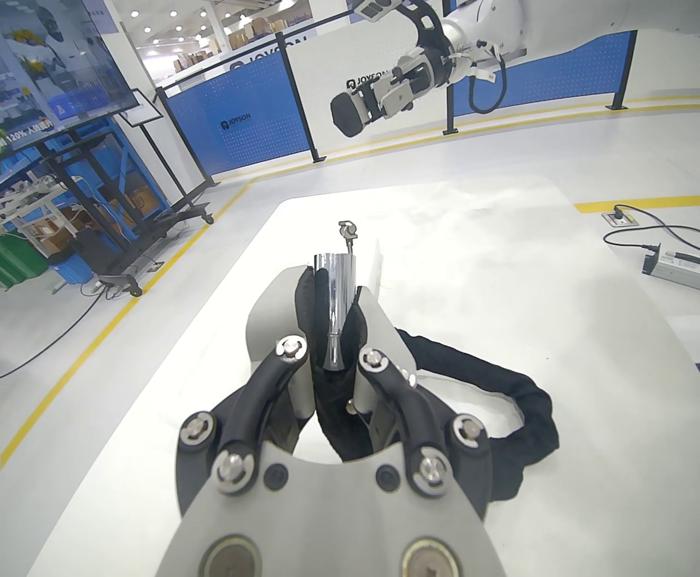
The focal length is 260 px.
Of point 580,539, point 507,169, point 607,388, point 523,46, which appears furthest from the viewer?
point 507,169

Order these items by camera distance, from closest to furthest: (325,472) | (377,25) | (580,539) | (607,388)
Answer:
(325,472) → (580,539) → (607,388) → (377,25)

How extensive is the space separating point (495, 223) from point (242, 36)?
3.474 m

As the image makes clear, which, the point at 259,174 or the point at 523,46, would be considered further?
the point at 259,174

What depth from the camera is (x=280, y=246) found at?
1.723ft

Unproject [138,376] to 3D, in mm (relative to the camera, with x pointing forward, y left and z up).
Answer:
(1238, 960, -408)

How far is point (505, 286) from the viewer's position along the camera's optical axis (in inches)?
12.95

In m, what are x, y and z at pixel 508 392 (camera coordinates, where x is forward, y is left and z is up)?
(0.225, -0.153, -0.087)

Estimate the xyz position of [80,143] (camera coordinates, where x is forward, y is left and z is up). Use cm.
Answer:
(163.9, 173.3, 102.4)

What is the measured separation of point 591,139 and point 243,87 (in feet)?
10.224

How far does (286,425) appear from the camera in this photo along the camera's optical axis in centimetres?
8.9

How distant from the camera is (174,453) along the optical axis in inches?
10.42

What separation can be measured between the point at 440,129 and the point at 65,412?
3614 mm

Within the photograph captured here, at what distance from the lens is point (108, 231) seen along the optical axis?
6.187 feet

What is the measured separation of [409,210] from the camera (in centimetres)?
51.5

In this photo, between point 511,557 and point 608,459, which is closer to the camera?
point 511,557

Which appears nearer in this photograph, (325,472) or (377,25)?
(325,472)

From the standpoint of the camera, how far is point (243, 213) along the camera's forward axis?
2426 millimetres

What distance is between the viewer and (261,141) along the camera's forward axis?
9.681 ft

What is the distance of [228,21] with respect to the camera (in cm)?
262.5

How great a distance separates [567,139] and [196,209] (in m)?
3.108

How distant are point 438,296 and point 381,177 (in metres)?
2.105

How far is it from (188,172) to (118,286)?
1832 millimetres
